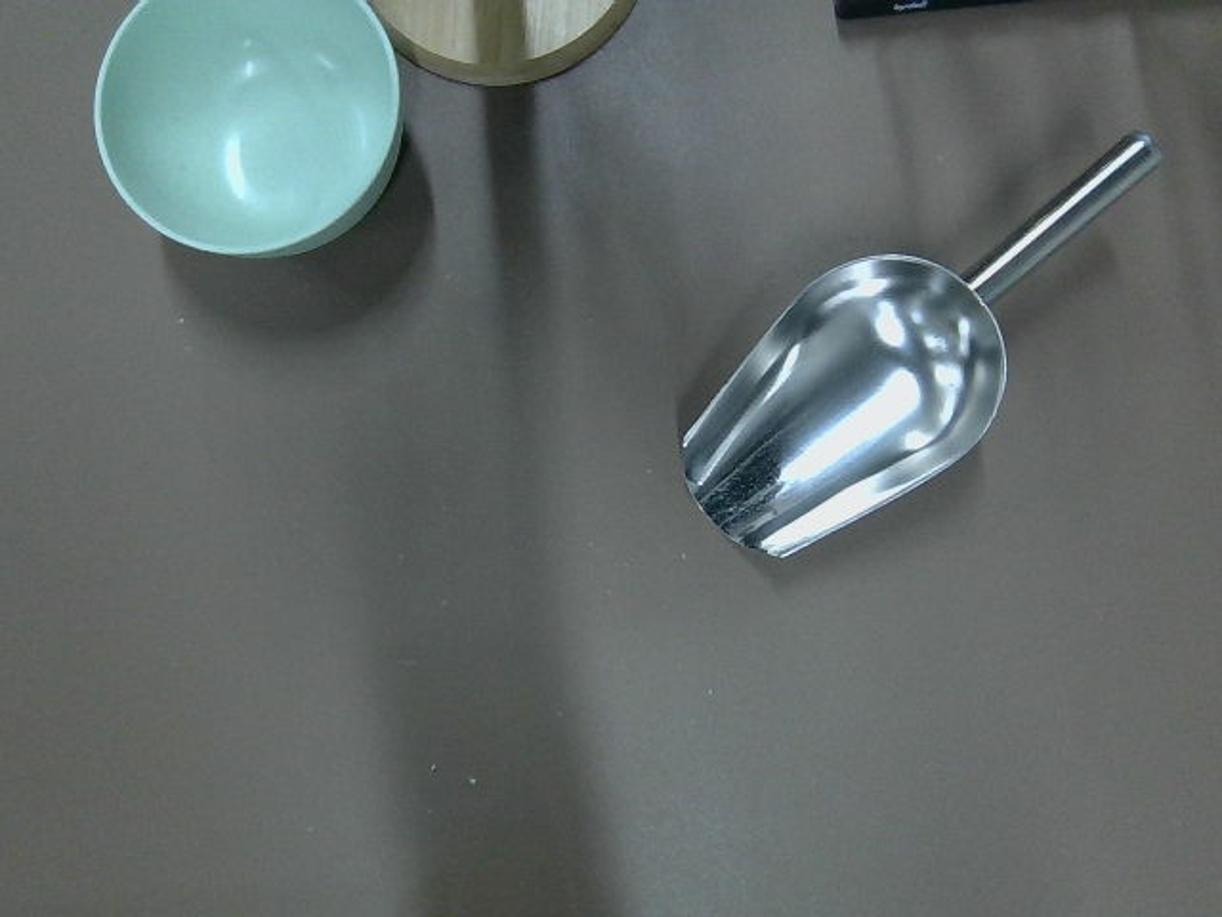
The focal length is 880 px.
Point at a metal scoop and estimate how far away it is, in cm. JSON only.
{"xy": [871, 386], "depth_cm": 39.4}
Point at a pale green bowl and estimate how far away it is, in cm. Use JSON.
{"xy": [249, 125], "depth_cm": 42.8}
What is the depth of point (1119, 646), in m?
0.400
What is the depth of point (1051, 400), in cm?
40.9
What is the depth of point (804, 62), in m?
0.426
